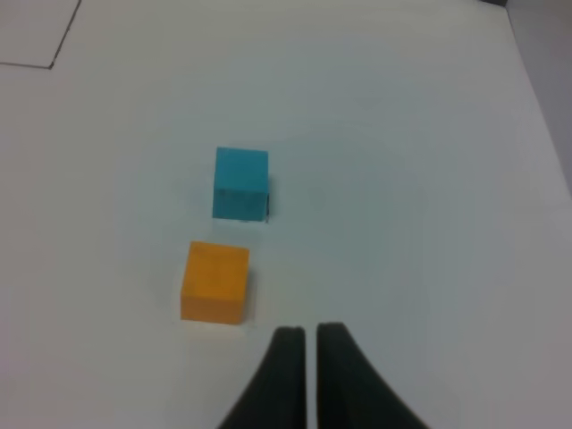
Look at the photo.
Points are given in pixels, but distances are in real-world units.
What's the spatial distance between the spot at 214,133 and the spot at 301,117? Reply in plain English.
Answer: It's about 3.4 in.
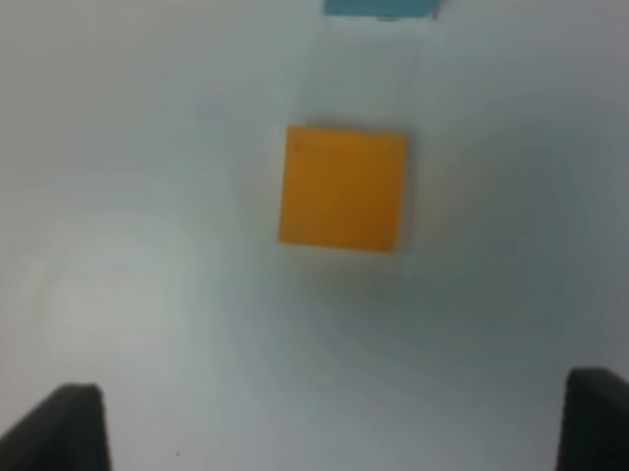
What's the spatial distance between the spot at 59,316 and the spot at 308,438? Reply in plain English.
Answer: It's about 4.2 in.
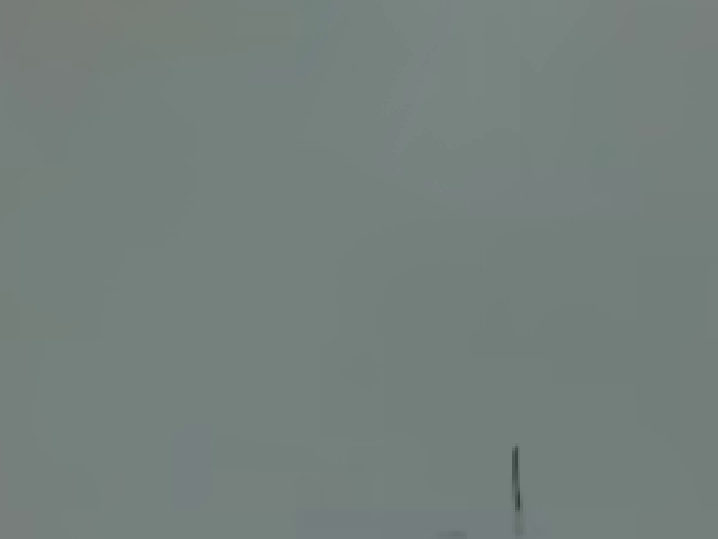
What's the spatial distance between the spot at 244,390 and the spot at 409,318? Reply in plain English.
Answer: It's about 2.2 in.
